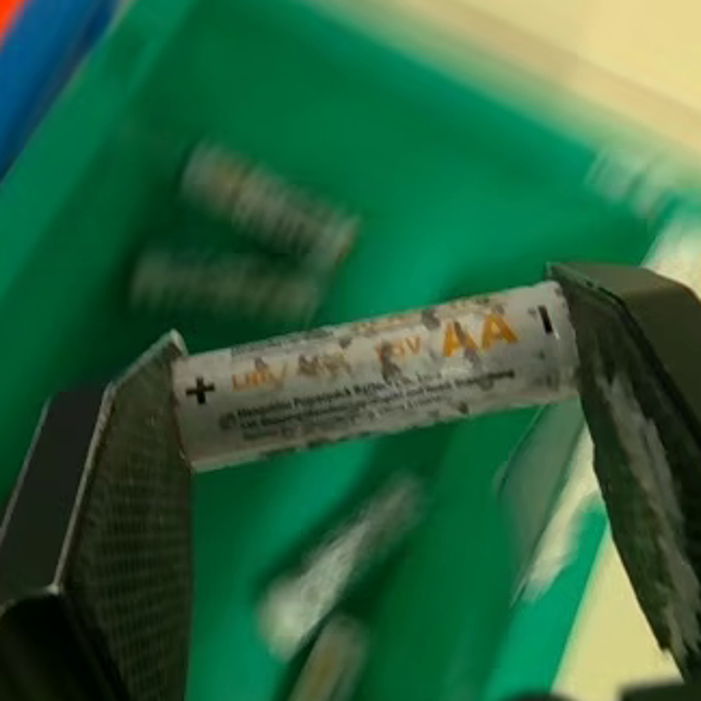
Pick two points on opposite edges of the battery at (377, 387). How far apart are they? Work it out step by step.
Actual size ≈ 1.4 cm
Edges: (364, 322), (386, 432)
Size in pixels = √((386 - 364)² + (432 - 322)²) = 112 px
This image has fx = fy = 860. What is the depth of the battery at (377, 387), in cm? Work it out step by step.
Distance = focal length · actual size / size in pixels = 860 · 1.4 / 112 = 10.8 cm
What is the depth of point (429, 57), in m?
0.173
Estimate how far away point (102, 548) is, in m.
0.068
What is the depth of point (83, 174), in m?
0.150
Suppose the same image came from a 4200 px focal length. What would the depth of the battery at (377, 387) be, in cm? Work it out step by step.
Distance = focal length · actual size / size in pixels = 4200 · 1.4 / 112 = 52.5 cm
